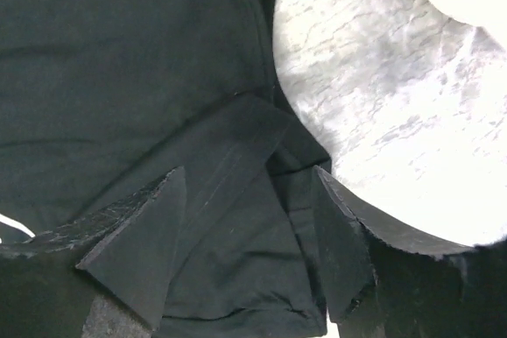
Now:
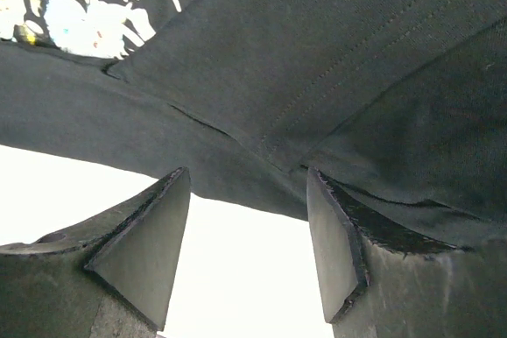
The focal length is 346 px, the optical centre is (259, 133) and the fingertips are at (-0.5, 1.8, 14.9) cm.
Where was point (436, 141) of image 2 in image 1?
[225, 274]
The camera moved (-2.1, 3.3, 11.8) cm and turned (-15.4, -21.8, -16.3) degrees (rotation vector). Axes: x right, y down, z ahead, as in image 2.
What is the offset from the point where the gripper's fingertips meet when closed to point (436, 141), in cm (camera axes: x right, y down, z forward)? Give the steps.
Same point in image 1: (225, 274)
Lens distortion: small
Corrected for the turn = (225, 274) rotated by (15.4, 21.8, 16.3) degrees = (332, 180)
Shift in x = 332 - 436 = -104 px
Pixels from centre = 332 - 259 = 73 px
Depth = (focal length * move right - pixels from centre * move ahead) / shift = (346 * (-2.1) - 73 * 11.8) / (-104) = (-726.6 - 861.4) / (-104) = -1588 / (-104) = 15.3 cm
Right of the camera = (x - centre x) * depth / focal length = (436 - 259) * 15.3 / 346 = 7.8 cm
Down from the camera = (y - centre y) * depth / focal length = (141 - 133) * 15.3 / 346 = 0.4 cm
From the fingertips = (right, down, depth) - fingertips = (7.8, 0.4, 15.3) - (-0.5, 1.8, 14.9) = (8.3, -1.4, 0.4) cm
Between the fingers? no
